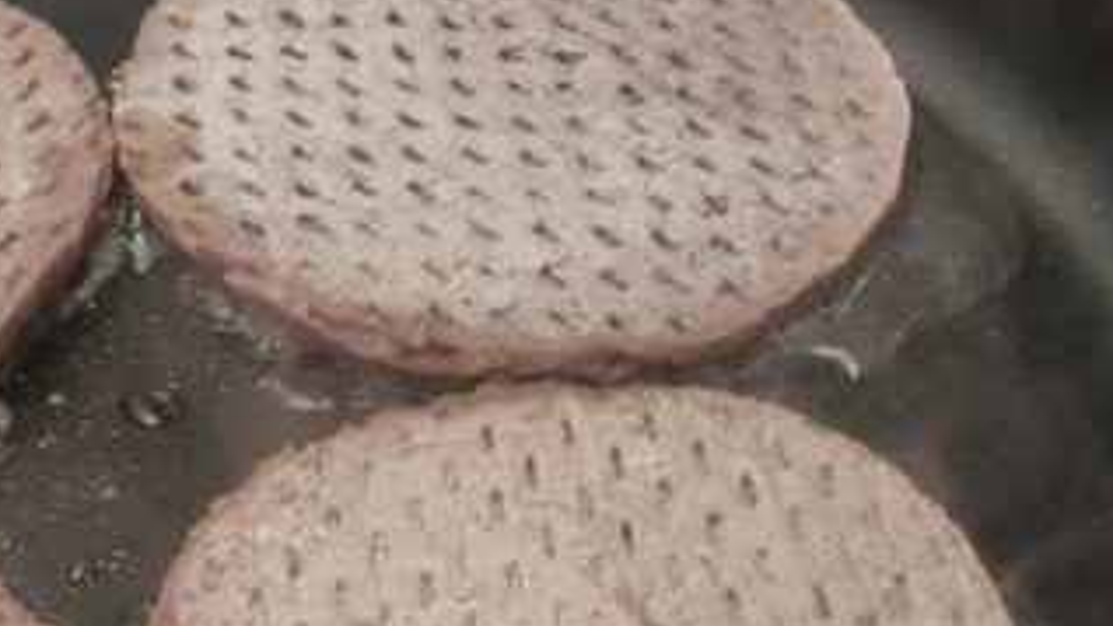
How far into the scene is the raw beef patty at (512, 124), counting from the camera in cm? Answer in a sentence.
The range from the camera to the raw beef patty at (512, 124) is 46.1 cm.
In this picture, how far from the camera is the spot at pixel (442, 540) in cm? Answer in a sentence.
The distance from the camera to the spot at pixel (442, 540) comes out to 42.2 cm.
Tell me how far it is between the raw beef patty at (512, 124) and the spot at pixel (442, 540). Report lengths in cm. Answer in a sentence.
A straight line from the raw beef patty at (512, 124) to the spot at pixel (442, 540) would be 6.5 cm long.
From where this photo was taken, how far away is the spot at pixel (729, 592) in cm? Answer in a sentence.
The spot at pixel (729, 592) has a depth from the camera of 41.8 cm.
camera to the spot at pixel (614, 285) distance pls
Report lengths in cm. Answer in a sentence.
The image puts the spot at pixel (614, 285) at a depth of 44.4 cm.
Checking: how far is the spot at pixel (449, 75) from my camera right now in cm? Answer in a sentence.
The spot at pixel (449, 75) lies at roughly 46.7 cm from the camera.
